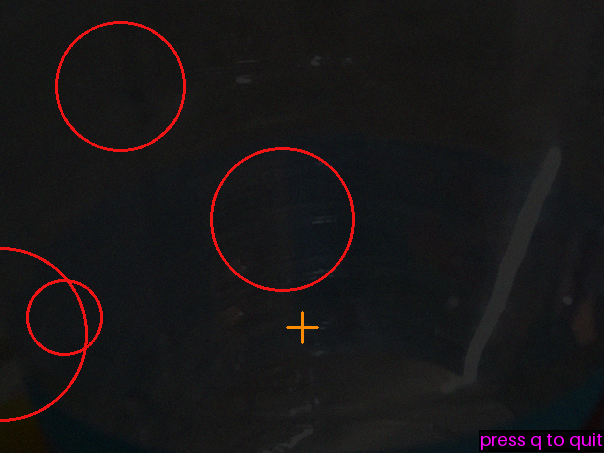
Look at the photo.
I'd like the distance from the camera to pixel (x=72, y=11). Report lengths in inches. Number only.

8

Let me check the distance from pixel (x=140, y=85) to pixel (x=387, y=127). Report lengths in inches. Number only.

4

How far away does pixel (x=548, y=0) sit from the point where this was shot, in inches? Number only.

9

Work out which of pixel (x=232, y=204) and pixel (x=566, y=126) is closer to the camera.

pixel (x=232, y=204)

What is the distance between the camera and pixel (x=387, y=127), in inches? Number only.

9

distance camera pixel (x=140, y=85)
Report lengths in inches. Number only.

8

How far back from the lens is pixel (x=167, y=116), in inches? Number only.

8

